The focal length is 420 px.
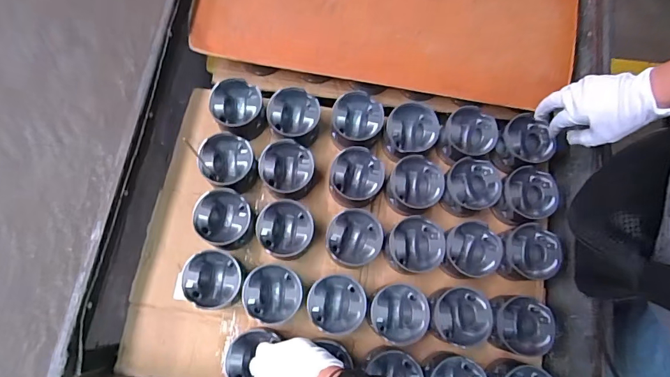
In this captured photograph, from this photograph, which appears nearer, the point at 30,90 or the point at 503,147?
the point at 503,147

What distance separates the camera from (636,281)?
318mm

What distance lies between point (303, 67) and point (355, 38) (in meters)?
0.106

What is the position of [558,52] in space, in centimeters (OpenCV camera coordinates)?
(38.6, -23.4, 72.3)

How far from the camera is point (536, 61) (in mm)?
724

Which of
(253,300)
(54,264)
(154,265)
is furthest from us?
(54,264)

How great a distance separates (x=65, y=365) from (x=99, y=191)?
2.807 feet

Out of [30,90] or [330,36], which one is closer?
[330,36]

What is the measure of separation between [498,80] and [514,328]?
0.405 meters

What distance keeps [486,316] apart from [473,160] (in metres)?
0.250

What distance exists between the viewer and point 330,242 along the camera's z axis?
0.657 m

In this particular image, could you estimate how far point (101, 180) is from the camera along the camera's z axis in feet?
4.251

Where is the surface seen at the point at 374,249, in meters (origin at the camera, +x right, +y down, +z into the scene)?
(0.061, 0.094, 0.651)

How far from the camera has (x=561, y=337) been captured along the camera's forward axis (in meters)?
0.670

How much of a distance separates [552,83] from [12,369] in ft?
4.851

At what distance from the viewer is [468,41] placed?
73.8 cm

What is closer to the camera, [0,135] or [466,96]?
[466,96]

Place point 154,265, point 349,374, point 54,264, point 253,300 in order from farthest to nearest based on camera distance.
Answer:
point 54,264
point 154,265
point 253,300
point 349,374

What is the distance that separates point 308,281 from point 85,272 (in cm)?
32.8

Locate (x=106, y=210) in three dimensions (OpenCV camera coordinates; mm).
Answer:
(-326, 31, 598)

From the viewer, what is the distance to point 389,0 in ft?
2.500

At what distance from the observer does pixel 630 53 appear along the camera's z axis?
4.995 ft

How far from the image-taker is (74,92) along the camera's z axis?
1334mm
